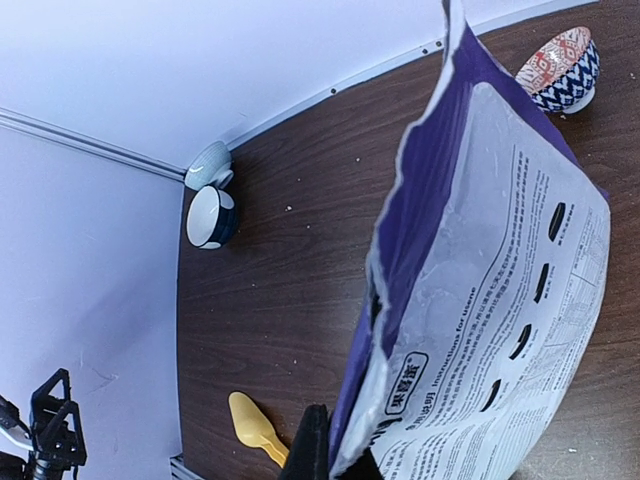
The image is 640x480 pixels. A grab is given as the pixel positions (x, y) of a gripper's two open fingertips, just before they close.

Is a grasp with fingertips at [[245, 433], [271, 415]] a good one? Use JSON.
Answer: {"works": true}

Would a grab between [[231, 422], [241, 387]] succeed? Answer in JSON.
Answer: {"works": false, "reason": "slips"}

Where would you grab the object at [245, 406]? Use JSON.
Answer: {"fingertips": [[256, 448], [257, 402]]}

